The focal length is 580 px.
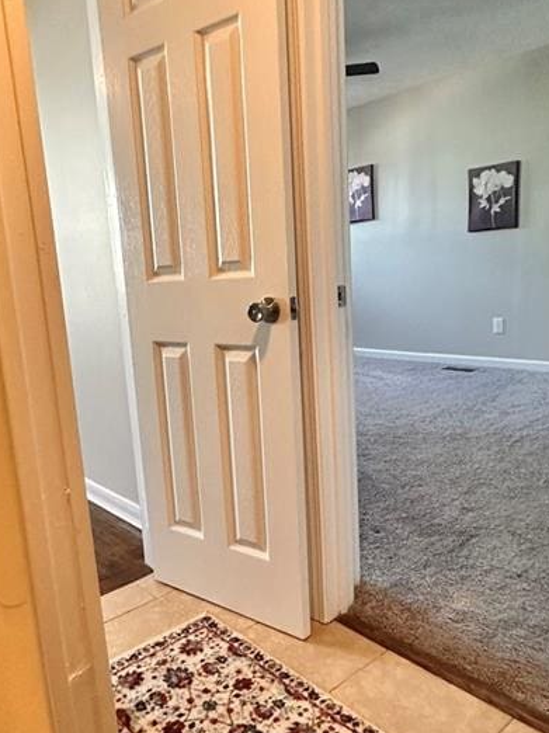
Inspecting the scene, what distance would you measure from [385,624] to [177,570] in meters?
0.63

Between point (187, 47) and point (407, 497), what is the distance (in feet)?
5.83

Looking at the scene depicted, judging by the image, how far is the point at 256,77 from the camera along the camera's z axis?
1.33m

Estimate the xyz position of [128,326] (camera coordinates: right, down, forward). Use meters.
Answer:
(-0.45, -0.12, 1.75)

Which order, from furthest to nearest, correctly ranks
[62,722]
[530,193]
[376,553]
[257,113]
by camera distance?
[530,193] > [376,553] > [257,113] > [62,722]

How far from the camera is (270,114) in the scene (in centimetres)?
133

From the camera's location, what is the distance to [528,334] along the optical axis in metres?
4.64

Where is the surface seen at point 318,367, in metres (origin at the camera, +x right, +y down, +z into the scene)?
(0.11, 0.00, 1.46)

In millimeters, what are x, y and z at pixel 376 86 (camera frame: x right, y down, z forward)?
(823, -2286, 4902)

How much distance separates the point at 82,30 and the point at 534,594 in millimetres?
2251

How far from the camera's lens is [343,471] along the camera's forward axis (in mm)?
1537

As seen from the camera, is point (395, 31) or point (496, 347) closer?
point (395, 31)

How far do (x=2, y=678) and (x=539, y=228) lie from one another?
4516 mm

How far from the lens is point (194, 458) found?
5.46 feet

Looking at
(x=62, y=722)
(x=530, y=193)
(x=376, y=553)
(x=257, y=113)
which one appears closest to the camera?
(x=62, y=722)

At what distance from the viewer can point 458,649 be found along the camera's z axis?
4.76 ft

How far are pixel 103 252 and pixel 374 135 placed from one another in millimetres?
3924

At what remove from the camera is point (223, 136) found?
142 centimetres

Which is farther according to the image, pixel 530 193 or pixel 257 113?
pixel 530 193

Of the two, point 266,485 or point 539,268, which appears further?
point 539,268

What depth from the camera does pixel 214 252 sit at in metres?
1.49

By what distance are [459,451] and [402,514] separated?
0.81 metres

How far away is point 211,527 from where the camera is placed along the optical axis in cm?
164
